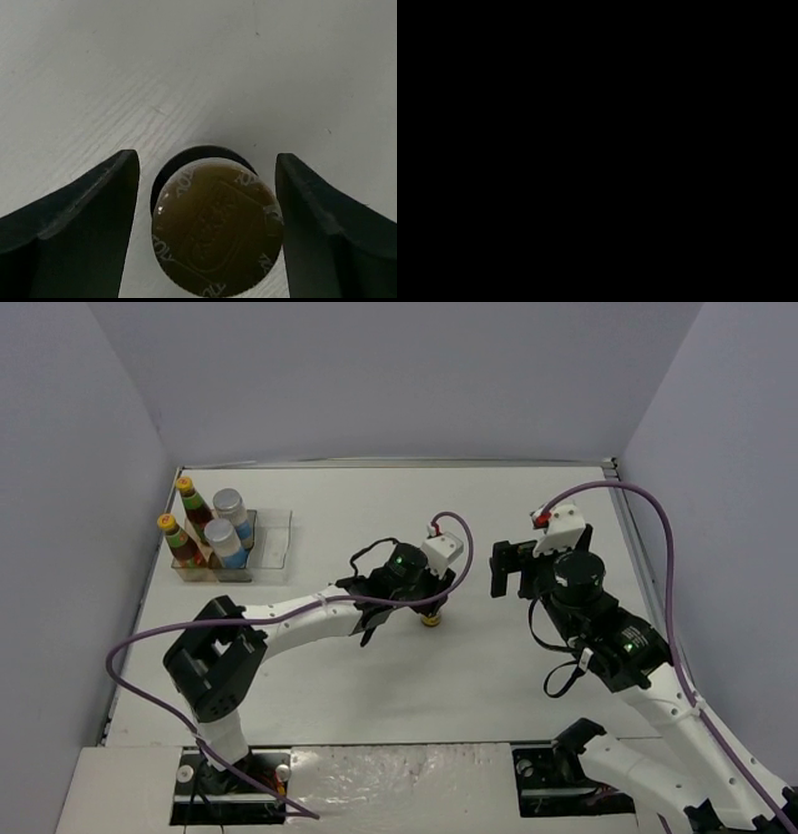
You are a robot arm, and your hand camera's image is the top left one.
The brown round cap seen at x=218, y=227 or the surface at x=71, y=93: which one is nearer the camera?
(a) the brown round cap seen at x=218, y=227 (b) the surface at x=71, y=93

(a)

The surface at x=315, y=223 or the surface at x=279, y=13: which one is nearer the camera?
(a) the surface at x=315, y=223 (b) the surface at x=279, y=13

(a)

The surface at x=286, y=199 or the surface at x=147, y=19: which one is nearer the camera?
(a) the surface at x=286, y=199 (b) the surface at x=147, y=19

(a)

